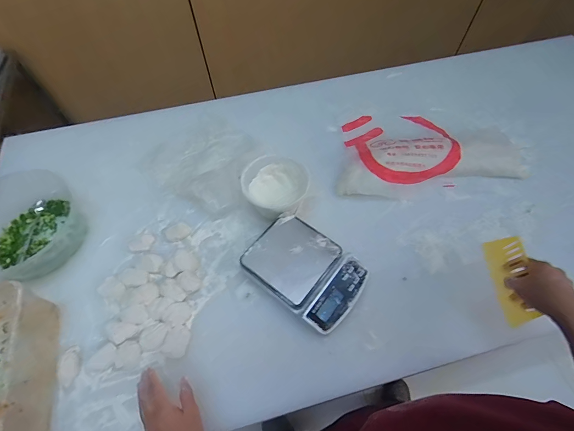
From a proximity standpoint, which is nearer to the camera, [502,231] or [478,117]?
[502,231]

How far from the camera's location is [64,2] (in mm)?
1056

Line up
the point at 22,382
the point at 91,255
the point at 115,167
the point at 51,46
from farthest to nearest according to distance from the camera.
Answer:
1. the point at 51,46
2. the point at 115,167
3. the point at 91,255
4. the point at 22,382

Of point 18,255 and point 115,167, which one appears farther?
point 115,167

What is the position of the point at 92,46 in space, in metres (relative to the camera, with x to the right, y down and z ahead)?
(-0.747, -0.649, 1.178)

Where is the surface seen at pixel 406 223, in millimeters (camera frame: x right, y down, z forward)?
(261, 17, 672)

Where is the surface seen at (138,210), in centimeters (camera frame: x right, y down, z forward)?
(-33.8, -1.1, 69.7)

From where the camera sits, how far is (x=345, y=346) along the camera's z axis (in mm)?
556

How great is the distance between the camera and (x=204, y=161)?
762mm

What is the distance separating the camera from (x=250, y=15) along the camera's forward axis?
1.054m

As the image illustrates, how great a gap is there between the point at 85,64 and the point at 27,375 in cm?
120.2

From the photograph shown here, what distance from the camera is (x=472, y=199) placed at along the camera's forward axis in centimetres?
70.4

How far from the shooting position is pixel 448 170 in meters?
0.727

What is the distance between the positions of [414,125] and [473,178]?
231mm

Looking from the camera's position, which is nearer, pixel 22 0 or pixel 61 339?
pixel 61 339

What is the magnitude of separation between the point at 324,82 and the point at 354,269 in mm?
652

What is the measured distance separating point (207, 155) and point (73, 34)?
2.829 feet

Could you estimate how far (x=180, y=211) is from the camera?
2.268 ft

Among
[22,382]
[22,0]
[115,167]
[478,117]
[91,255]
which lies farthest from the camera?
[22,0]

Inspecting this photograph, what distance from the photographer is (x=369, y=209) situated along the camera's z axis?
2.238 feet

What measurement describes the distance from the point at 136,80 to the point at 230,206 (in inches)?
39.27

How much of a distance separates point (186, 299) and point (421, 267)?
0.478 meters

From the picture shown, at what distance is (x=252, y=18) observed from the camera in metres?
1.060
